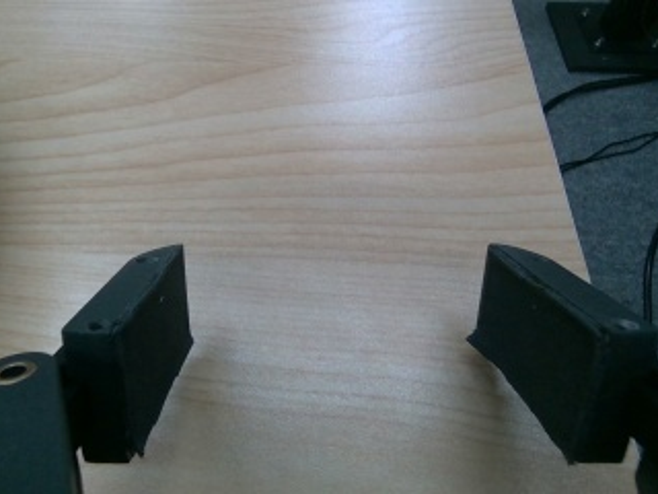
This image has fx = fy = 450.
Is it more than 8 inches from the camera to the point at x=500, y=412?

No.

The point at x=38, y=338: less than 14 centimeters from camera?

Yes.

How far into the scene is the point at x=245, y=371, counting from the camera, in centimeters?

10.7 centimeters or so.

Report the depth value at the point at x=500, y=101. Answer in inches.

Around 6.2 inches.

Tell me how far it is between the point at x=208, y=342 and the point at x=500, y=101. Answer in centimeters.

About 12.5 centimeters.

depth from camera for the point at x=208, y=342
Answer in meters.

I'd estimate 0.111 meters.

